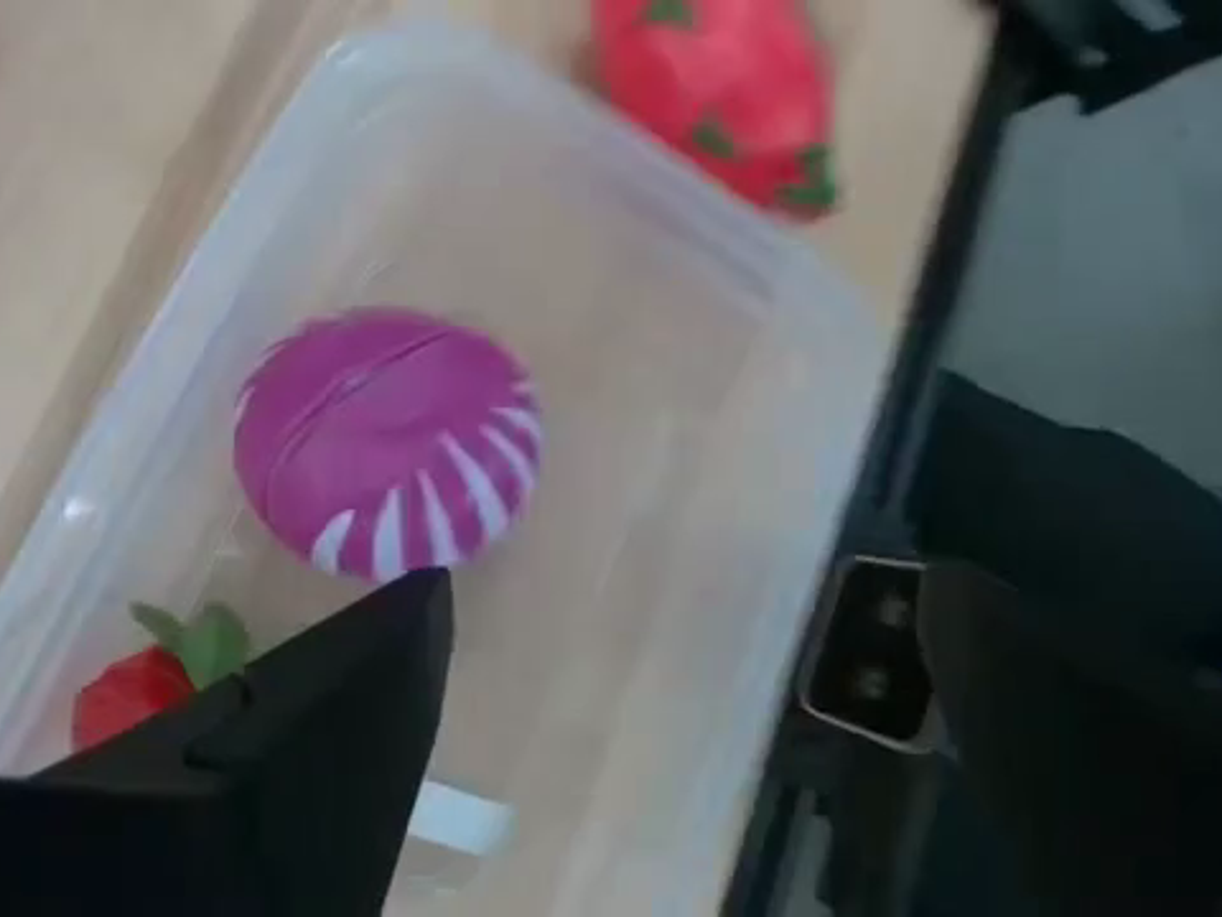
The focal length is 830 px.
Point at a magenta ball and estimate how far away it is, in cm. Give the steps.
Position in the image: (388, 477)
Edges: (237, 478), (536, 403)
Apparent size = √((536 - 237)² + (478 - 403)²) = 308 px
True size ≈ 5.2 cm
Depth = focal length × true size / apparent size = 830 × 5.2 / 308 = 14.0 cm
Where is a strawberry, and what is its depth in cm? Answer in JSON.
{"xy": [141, 686], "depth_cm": 14.8}
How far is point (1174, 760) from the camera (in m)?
0.06
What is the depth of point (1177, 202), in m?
1.44
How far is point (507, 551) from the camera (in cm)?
19.2
